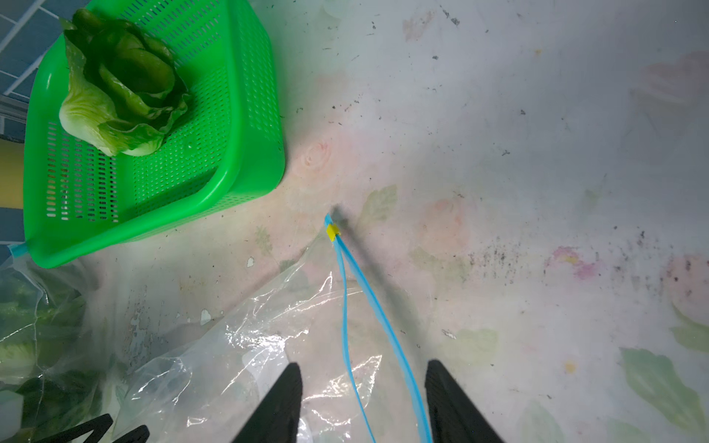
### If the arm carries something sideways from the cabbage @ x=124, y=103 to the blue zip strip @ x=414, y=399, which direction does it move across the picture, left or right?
right

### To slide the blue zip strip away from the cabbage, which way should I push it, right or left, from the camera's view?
right

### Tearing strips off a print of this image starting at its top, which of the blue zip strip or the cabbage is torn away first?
the cabbage

